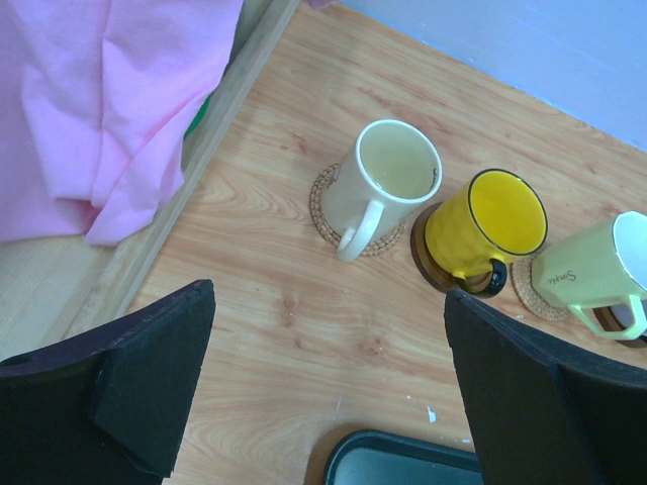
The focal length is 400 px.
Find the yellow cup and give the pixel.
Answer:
(485,216)

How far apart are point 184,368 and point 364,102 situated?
1.394 ft

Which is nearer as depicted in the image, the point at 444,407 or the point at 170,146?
the point at 170,146

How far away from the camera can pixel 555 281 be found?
1.349 feet

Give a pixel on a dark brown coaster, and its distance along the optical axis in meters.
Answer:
(430, 265), 0.415 meters

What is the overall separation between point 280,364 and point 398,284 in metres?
0.145

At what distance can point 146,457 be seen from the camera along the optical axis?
0.315 feet

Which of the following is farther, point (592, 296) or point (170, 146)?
point (592, 296)

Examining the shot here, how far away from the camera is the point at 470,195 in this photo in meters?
0.353

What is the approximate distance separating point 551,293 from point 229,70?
15.84 inches

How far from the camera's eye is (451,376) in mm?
390

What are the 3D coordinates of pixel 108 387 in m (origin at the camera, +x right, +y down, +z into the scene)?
(-0.045, 0.029, 0.080)

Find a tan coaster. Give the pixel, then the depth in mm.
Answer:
(318, 211), 402 mm

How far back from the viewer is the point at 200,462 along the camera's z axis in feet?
0.979

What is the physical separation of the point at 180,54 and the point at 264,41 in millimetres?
184

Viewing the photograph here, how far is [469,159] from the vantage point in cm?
50.2

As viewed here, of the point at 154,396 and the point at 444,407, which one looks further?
the point at 444,407

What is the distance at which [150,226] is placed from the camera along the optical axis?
0.967ft

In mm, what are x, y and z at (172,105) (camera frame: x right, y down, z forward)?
(-102, -91, 254)

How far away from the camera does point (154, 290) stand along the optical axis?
0.330m

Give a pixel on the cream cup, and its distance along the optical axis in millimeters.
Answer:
(389, 172), 396 millimeters
